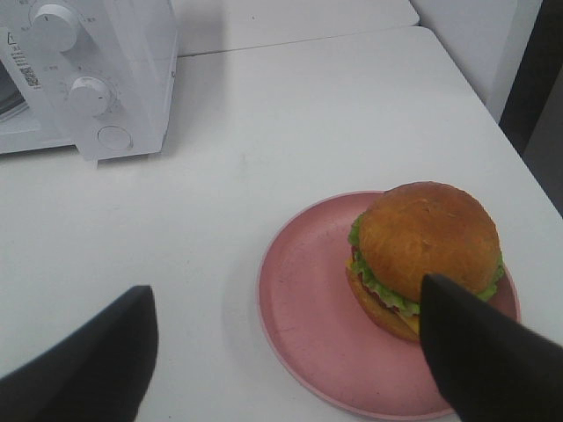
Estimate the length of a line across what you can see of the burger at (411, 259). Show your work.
True size ~ 12.3 cm
Edge pixels: (353, 293), (488, 216)
Size in the image = sqrt((488 - 353)**2 + (293 - 216)**2) = 155 px
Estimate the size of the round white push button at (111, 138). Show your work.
True size ~ 3.6 cm
Edge pixels: (98, 138), (130, 138)
Size in the image = 130 - 98 = 32 px
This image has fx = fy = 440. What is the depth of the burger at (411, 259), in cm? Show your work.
Depth = focal length * true size / size in the image = 440 * 12.3 / 155 = 34.9 cm
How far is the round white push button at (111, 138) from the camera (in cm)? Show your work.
Depth = focal length * true size / size in the image = 440 * 3.6 / 32 = 49.5 cm
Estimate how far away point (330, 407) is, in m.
0.333
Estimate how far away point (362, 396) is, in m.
0.332
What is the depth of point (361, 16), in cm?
74.4
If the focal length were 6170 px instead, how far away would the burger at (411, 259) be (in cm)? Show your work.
Depth = focal length * true size / size in the image = 6170 * 12.3 / 155 = 489.6 cm
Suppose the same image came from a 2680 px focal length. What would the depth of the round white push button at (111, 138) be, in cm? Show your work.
Depth = focal length * true size / size in the image = 2680 * 3.6 / 32 = 301.5 cm
